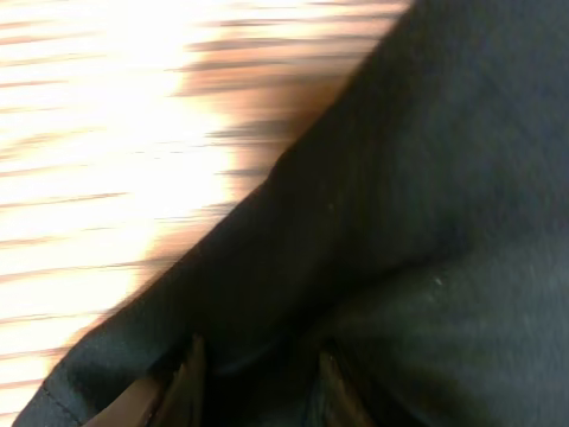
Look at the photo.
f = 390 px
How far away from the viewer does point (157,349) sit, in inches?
Around 3.6 in
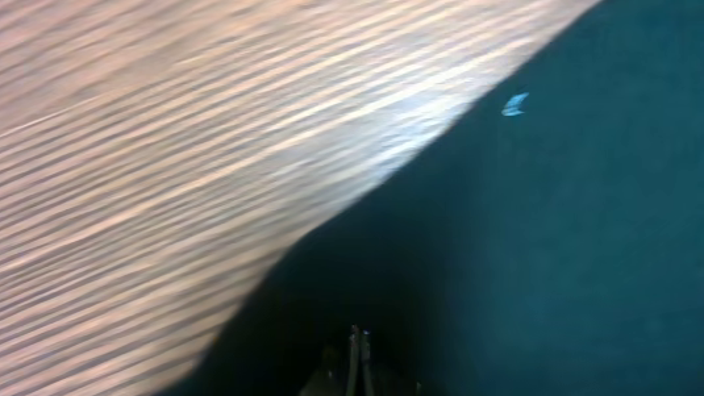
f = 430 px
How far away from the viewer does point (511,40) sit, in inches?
Around 4.5 in
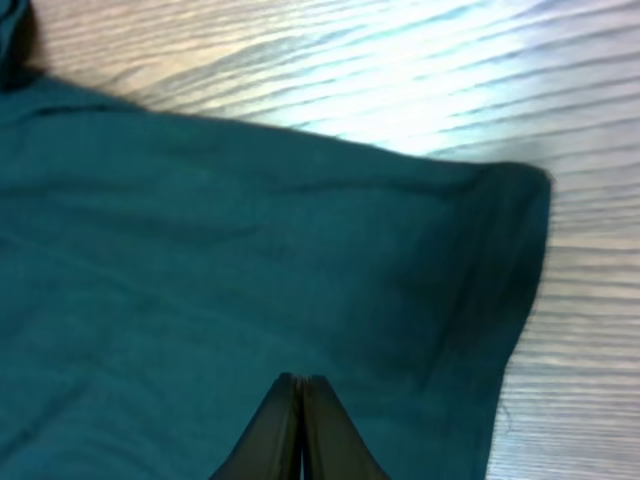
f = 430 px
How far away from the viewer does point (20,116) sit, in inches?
Around 11.0 in
